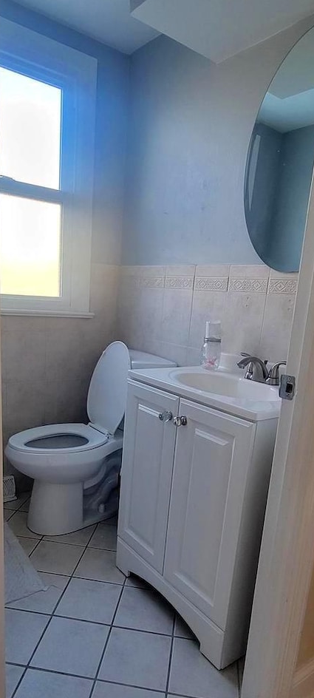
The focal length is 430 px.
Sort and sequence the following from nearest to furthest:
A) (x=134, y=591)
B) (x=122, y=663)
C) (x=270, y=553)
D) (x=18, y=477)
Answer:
1. (x=270, y=553)
2. (x=122, y=663)
3. (x=134, y=591)
4. (x=18, y=477)

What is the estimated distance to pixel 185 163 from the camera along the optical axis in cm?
200

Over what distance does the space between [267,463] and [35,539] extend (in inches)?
48.0

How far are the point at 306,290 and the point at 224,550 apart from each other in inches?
29.1

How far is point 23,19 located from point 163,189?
94 centimetres

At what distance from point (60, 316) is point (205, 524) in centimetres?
138

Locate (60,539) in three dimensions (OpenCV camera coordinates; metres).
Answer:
(-0.43, 0.86, 1.83)

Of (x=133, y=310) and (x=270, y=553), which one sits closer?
(x=270, y=553)

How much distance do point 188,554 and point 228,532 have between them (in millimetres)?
233

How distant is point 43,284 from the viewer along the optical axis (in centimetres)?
225

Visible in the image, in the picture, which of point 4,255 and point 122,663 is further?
point 4,255

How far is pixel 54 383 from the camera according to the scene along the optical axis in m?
2.26

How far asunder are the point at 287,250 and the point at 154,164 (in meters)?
0.95

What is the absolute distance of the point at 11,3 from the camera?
2.02 meters

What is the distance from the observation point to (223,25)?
1.62 meters

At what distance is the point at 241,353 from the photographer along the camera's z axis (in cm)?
166

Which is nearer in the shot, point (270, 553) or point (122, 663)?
point (270, 553)

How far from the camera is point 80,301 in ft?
7.62

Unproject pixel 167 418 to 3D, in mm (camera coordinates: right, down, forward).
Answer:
(33, 226, 1346)

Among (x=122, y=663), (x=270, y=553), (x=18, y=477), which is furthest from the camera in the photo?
(x=18, y=477)

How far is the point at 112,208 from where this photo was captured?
2392mm

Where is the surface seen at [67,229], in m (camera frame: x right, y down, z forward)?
(-0.46, -0.60, 2.28)

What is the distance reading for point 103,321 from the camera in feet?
7.87
